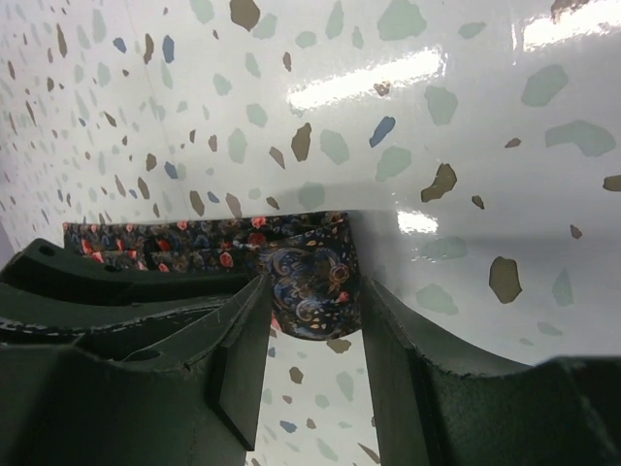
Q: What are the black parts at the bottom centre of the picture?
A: They are the fingers of a gripper.
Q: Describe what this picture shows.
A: A black gripper is at a dark, patterned piece of fabric lying on a shiny white surface with grey-green, brown and blue speckles.
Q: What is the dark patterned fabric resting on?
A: It is resting on a shiny, speckled white surface.
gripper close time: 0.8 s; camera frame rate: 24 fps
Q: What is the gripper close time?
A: 0.8 s
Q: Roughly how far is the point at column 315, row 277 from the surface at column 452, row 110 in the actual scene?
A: 86 mm
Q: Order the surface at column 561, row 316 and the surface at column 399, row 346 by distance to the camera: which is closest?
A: the surface at column 399, row 346
